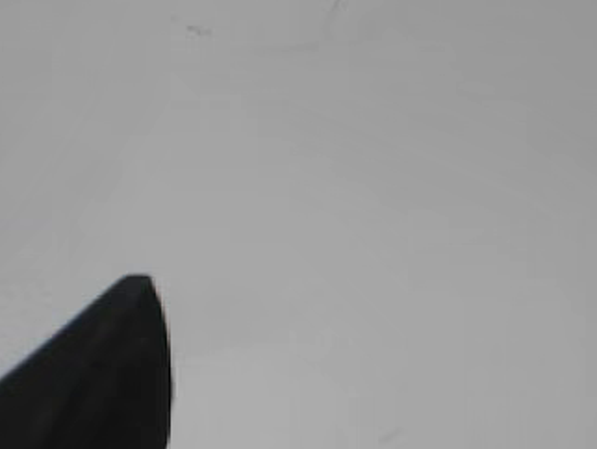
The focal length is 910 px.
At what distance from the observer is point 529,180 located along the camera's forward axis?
1.238ft

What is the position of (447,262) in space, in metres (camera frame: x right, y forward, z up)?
(0.059, 0.361, -0.015)

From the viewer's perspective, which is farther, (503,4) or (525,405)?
(503,4)

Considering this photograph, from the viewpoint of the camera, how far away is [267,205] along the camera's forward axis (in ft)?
1.27

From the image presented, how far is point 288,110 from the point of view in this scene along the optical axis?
414 millimetres

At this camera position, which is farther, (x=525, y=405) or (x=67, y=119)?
(x=67, y=119)

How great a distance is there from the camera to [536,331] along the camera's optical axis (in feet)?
1.11

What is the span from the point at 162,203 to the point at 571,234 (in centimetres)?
17.1

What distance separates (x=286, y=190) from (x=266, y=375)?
83mm

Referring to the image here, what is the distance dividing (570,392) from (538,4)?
0.20m

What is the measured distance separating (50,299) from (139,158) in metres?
0.07

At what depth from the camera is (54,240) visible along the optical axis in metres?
0.39

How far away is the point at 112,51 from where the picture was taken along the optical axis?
446mm

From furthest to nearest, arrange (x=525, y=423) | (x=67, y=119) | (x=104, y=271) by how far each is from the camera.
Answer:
(x=67, y=119), (x=104, y=271), (x=525, y=423)

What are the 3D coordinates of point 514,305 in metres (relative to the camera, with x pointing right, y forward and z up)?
(0.083, 0.347, -0.031)

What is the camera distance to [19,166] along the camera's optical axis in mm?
413

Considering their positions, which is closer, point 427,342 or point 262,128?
point 427,342

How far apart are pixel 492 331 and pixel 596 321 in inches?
1.56

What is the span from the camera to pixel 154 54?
0.44m

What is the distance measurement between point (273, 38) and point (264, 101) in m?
0.04

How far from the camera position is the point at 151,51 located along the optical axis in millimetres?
444

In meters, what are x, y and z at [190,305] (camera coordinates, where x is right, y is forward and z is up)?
(-0.041, 0.365, -0.031)

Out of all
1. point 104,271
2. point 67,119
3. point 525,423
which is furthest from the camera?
point 67,119
